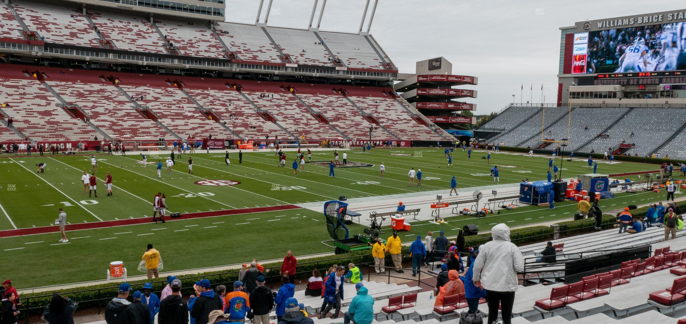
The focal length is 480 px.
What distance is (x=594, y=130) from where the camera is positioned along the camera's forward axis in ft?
219

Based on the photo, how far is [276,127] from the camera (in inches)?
2534

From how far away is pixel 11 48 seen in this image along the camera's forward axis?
188ft

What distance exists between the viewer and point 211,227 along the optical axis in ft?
61.5

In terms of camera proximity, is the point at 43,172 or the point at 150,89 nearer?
the point at 43,172

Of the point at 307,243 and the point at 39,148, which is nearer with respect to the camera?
the point at 307,243

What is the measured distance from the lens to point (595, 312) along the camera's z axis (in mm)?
8781

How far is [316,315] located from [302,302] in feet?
1.68

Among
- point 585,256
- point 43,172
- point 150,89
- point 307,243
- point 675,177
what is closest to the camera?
point 585,256

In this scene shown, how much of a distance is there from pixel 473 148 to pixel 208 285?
67154mm

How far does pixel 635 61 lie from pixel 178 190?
66.5m

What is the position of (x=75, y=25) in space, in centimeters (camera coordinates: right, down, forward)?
(-3713, -1890, 6594)

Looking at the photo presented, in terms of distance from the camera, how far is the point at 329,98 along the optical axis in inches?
3113

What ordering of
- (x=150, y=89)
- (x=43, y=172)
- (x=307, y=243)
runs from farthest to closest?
(x=150, y=89) → (x=43, y=172) → (x=307, y=243)

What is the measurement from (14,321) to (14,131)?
154 ft

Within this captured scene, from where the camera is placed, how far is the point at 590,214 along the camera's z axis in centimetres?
2216

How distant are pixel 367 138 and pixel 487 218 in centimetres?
4699

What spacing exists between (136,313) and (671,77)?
249 ft

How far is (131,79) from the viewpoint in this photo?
66.2 m

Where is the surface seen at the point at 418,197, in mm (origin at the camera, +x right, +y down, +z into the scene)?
(4263, 1985, 26844)

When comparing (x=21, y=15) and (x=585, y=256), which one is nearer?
(x=585, y=256)

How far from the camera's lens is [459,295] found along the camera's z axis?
9062 mm

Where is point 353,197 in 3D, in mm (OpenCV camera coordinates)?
(561, 1975, 26078)
